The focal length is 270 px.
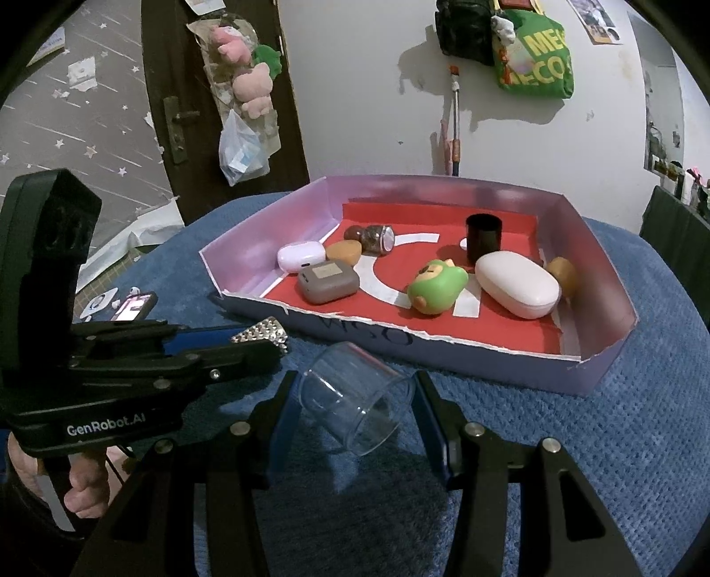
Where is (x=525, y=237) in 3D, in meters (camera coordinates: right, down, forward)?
(0.199, -0.083, 0.267)

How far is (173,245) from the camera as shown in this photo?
0.457 m

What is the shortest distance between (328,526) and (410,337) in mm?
111

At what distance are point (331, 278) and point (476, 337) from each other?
12.5 cm

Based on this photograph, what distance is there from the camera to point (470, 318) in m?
0.195

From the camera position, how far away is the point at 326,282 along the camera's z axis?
0.733 ft

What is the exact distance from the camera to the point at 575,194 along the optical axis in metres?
0.843

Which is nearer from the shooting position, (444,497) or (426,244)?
(444,497)

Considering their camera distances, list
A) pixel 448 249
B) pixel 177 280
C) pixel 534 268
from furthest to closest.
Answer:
pixel 177 280
pixel 448 249
pixel 534 268

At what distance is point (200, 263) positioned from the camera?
1.170 ft

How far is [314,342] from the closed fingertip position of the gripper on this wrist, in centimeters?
7.8

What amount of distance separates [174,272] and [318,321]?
0.321 meters

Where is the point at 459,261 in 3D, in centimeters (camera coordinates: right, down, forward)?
(10.6, -4.7, 26.1)

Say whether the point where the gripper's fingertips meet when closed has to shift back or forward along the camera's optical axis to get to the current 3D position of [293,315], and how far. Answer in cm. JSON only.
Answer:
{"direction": "forward", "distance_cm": 5.1}

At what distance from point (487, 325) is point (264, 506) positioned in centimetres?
19.0

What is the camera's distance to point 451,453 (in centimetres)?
7.0

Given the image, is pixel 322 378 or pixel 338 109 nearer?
pixel 322 378

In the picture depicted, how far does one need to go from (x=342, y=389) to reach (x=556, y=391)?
0.138 m

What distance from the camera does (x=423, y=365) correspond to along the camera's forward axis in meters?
0.168

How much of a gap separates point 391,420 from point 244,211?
53.9 centimetres

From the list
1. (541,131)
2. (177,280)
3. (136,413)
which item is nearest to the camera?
(136,413)

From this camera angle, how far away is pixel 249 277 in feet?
0.871

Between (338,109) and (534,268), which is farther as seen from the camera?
(338,109)

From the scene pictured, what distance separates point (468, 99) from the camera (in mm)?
814

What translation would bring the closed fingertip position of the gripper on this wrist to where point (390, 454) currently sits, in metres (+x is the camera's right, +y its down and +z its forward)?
(0.018, 0.042, 0.001)

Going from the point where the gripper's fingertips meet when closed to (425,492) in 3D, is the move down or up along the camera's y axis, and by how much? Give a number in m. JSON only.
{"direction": "down", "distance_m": 0.055}

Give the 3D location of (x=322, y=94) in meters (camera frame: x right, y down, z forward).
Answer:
(-0.161, -1.045, 1.025)
